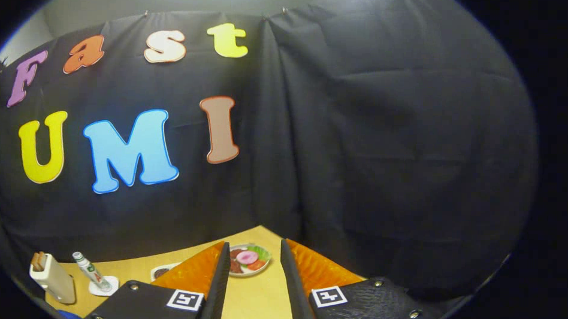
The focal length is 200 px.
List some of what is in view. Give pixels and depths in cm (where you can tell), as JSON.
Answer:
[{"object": "wooden table", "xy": [253, 308], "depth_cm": 39.1}, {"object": "beige box", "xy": [54, 280]}, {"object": "small bottle", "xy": [91, 271]}, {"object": "black cloth wall", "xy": [376, 141], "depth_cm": 66.2}]

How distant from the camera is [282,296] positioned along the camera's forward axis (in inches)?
17.60

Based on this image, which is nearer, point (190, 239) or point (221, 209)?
point (190, 239)

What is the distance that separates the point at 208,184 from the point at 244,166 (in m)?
0.212

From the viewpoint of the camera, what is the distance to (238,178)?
3.079 feet

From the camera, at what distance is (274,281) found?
529 mm

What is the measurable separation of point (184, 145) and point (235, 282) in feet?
2.157

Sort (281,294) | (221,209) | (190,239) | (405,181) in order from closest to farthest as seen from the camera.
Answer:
(281,294) < (405,181) < (190,239) < (221,209)

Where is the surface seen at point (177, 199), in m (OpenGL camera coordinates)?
(-0.449, -0.192, -0.728)

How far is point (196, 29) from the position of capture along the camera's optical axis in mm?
770

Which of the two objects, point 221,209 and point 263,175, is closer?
point 221,209

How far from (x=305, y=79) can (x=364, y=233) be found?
0.828 meters

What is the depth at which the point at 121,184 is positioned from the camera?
0.575 meters

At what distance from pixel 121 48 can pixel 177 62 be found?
323mm

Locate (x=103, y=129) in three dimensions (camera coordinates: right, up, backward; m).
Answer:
(-0.704, 0.150, -0.524)

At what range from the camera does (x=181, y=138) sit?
2.460 ft

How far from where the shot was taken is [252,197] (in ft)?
3.248

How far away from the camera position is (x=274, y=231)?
1017 millimetres
